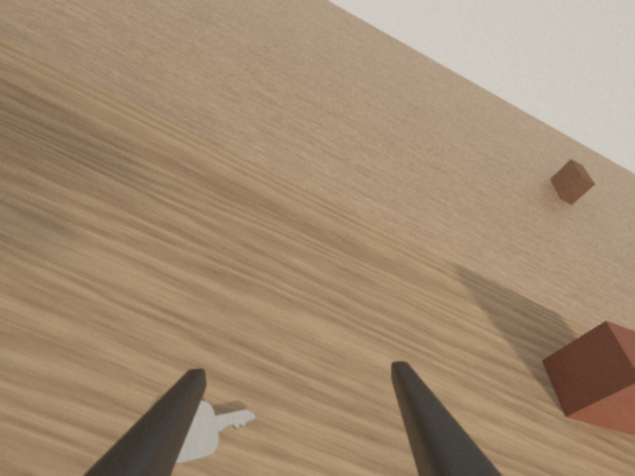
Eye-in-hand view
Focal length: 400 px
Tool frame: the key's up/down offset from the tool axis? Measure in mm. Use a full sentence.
In gripper coordinates, the vertical delta from the gripper's pointing axis to the key is 44 mm down.
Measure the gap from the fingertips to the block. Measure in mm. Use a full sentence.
Measured at the fingertips, my distance to the block is 239 mm.
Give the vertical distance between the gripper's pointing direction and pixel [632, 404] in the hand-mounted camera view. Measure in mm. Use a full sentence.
The TCP, moving up or down in the tool frame to center on pixel [632, 404], needs to go 89 mm down.
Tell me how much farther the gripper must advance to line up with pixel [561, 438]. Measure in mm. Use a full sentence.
For the fingertips to be even with pixel [561, 438], the arm must advance 104 mm.
